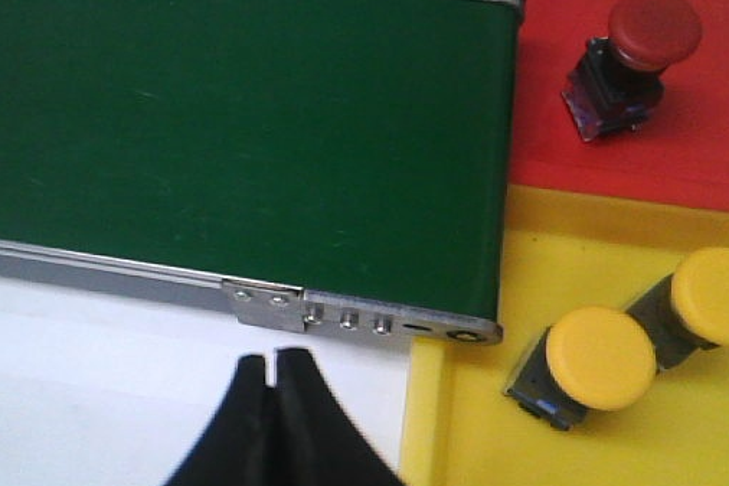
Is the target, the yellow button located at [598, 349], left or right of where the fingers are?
right
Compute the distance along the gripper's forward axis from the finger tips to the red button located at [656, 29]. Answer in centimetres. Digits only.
22.1
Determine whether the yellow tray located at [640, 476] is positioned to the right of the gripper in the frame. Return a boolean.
True
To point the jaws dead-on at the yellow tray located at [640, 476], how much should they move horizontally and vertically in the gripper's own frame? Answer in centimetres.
15.9 to the right, then 14.7 down
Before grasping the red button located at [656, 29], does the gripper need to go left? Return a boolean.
False
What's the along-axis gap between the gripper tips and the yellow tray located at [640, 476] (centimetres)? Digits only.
15.7
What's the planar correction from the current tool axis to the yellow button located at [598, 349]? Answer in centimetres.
11.7 to the right, then 6.8 down
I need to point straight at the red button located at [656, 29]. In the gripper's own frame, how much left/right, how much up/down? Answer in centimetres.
16.3 to the right, then 3.7 up
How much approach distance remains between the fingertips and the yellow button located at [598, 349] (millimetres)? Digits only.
132
